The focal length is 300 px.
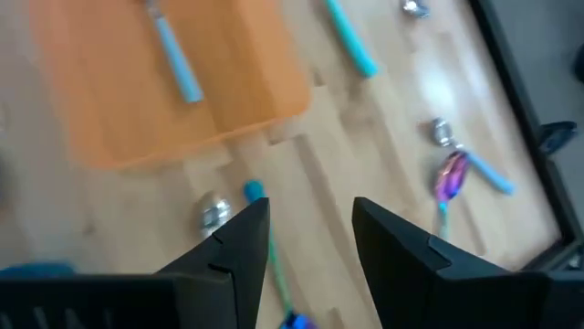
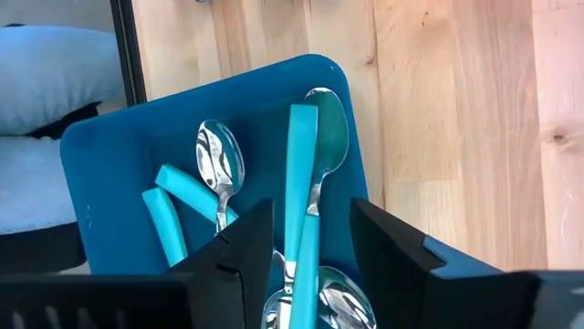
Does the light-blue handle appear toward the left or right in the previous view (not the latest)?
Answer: left
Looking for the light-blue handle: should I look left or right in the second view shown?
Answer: left
